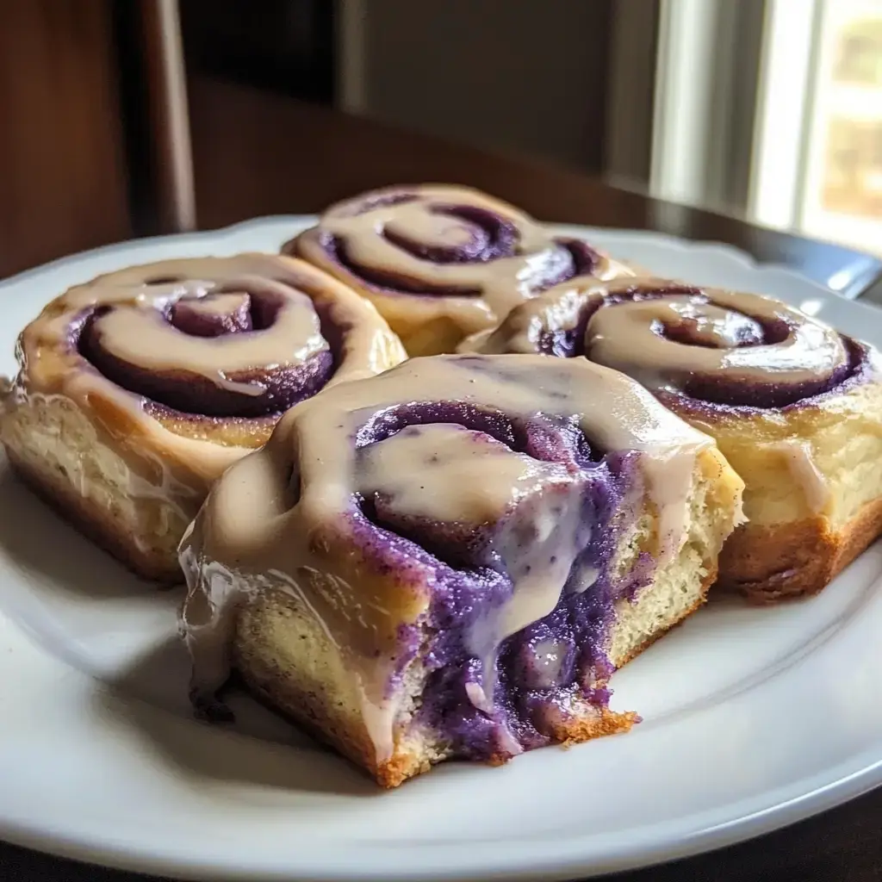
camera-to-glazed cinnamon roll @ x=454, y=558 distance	266mm
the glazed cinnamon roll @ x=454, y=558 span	90mm
